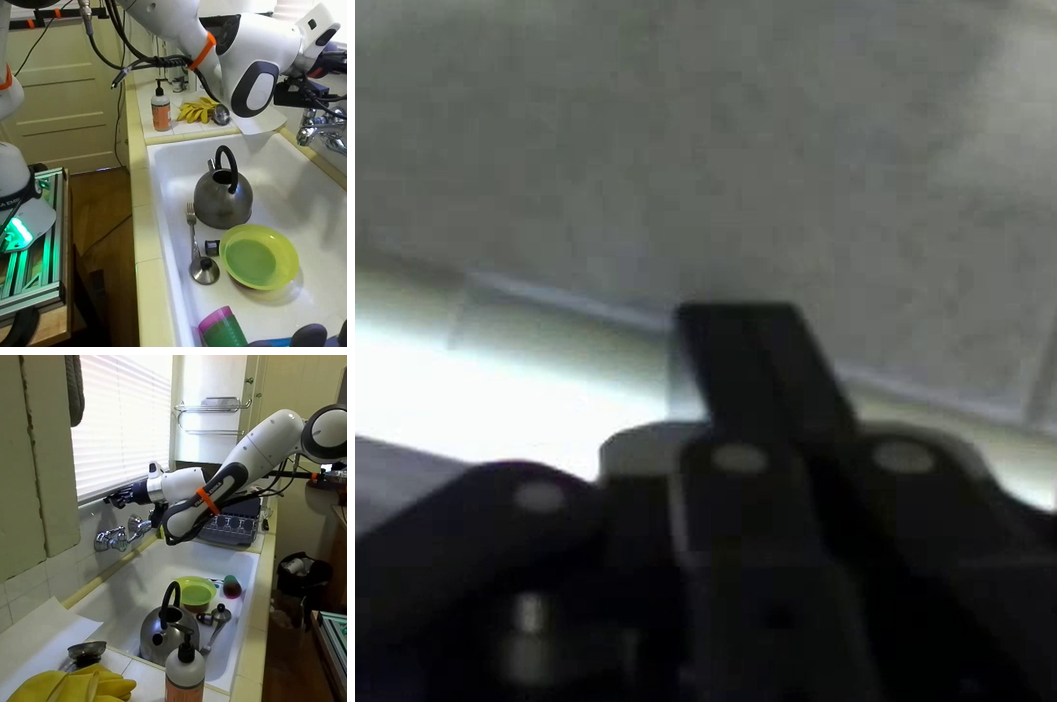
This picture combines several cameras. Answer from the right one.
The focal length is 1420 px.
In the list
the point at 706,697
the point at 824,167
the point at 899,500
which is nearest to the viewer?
the point at 706,697

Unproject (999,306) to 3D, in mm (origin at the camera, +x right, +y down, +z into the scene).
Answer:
(37, -6, 190)

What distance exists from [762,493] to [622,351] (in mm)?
54

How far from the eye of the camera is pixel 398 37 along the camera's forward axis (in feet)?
0.52

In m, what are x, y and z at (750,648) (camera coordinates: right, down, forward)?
(0.003, 0.020, 0.097)

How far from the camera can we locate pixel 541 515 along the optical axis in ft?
0.39

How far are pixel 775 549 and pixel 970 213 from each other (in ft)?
0.28

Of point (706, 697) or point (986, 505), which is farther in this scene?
point (986, 505)

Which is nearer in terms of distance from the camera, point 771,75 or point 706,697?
point 706,697

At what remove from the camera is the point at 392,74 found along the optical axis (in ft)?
0.52

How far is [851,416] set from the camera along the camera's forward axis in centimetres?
14.3

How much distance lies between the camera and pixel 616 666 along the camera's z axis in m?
0.13

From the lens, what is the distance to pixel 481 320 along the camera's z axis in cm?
17.0

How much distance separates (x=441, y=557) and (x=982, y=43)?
0.10 meters

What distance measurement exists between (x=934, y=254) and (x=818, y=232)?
1.6cm

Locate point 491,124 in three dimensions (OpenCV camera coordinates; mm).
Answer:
(-25, -27, 164)

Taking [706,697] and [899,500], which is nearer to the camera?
[706,697]

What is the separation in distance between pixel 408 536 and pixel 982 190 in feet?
0.33

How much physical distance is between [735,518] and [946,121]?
0.08m

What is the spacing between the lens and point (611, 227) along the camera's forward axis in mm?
172

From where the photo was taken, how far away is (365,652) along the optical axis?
9.9 centimetres

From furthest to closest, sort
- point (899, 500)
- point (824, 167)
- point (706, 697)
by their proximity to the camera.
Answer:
point (824, 167)
point (899, 500)
point (706, 697)

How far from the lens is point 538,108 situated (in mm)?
166
